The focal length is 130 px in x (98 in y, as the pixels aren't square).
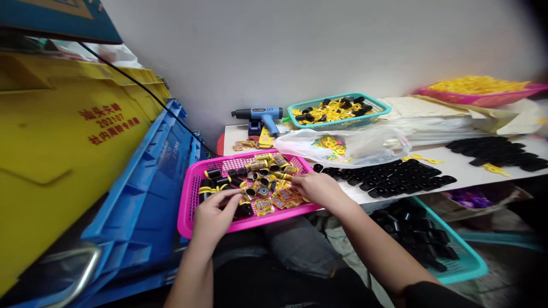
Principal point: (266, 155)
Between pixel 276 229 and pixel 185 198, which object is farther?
pixel 276 229

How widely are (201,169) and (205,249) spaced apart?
28.0cm

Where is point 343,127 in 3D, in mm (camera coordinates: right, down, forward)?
(320, -154, 558)

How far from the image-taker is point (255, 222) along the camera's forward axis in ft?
0.91

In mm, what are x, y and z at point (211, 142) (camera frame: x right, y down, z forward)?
(-318, -99, 786)

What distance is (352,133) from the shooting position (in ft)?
1.57

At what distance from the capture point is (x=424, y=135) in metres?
0.51

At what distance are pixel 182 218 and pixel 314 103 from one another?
0.75 metres

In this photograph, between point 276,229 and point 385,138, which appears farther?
point 385,138

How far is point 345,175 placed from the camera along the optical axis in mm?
452

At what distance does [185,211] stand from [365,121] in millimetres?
727

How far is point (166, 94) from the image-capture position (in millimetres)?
472

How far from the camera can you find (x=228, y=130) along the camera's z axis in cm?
71.0

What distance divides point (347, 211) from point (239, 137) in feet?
1.84

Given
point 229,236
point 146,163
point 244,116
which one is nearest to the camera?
point 146,163

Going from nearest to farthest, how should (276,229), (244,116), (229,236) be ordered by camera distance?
(276,229) < (229,236) < (244,116)

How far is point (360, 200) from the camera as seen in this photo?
1.346ft

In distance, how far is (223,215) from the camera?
0.22m

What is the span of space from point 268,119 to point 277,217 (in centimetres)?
52.9

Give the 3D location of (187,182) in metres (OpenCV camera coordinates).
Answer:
(-0.215, 0.098, 0.368)

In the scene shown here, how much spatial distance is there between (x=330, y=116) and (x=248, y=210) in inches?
20.82

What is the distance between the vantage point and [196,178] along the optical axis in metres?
0.40

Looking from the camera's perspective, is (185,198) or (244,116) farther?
(244,116)
